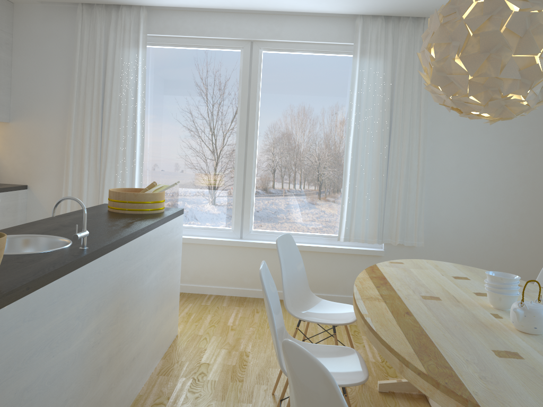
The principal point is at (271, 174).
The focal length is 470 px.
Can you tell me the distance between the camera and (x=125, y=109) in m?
4.43

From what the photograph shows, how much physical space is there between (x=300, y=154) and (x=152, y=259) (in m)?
2.14

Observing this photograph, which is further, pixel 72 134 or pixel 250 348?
pixel 72 134

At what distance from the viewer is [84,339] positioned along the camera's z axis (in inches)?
74.6

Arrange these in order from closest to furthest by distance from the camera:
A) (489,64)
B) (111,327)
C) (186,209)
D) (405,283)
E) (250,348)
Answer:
(489,64) < (111,327) < (405,283) < (250,348) < (186,209)

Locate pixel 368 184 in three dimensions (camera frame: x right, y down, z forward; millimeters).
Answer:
(896, 99, 4321)

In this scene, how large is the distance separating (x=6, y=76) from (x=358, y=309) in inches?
160

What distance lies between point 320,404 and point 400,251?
3472mm

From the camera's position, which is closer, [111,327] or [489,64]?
[489,64]

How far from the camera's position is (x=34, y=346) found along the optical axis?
152 centimetres

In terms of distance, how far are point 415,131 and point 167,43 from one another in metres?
2.51

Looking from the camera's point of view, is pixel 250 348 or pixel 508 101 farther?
pixel 250 348

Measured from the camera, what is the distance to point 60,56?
4.53 m

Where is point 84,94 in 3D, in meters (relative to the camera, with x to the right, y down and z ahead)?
(-1.78, -0.76, 4.48)

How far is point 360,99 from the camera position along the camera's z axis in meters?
4.38

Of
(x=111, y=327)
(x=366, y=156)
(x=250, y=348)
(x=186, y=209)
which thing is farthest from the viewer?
(x=186, y=209)

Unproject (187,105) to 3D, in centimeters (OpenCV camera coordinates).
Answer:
(-81, -67, 458)

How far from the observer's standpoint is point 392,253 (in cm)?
444

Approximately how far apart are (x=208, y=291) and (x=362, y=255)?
4.99 ft

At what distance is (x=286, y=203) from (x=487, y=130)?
1.99 metres

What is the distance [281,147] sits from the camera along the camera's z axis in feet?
14.9

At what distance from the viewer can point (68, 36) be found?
452 cm

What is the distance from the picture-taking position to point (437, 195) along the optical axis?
14.4 ft
